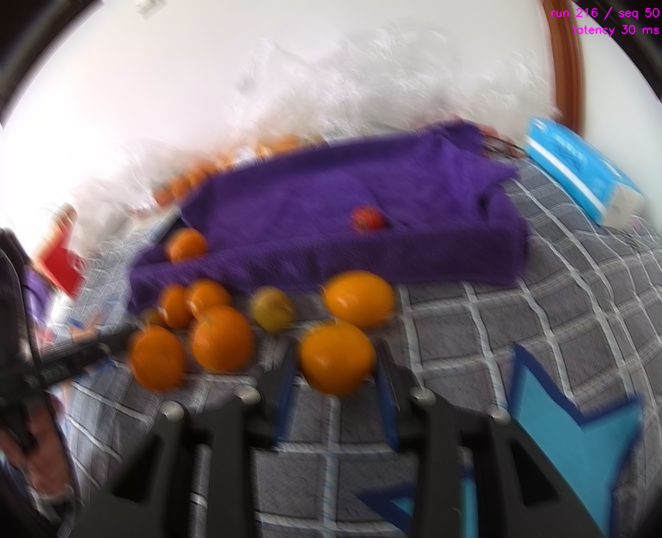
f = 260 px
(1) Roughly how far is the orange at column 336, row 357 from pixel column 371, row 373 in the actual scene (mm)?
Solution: 19 millimetres
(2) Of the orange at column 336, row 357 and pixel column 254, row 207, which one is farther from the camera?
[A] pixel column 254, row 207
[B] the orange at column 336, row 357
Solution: A
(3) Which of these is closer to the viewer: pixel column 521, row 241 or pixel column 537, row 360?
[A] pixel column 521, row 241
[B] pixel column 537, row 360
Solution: B
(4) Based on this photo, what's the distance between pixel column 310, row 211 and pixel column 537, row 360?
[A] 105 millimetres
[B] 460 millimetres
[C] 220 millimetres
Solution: C
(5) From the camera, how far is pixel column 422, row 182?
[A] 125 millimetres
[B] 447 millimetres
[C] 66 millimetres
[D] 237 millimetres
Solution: D
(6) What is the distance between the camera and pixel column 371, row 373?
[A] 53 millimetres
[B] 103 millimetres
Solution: B
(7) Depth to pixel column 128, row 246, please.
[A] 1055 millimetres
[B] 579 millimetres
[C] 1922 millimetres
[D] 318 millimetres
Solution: D
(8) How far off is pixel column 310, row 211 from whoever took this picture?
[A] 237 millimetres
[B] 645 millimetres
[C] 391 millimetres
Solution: A
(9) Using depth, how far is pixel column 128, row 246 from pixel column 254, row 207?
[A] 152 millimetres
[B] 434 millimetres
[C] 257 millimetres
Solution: C
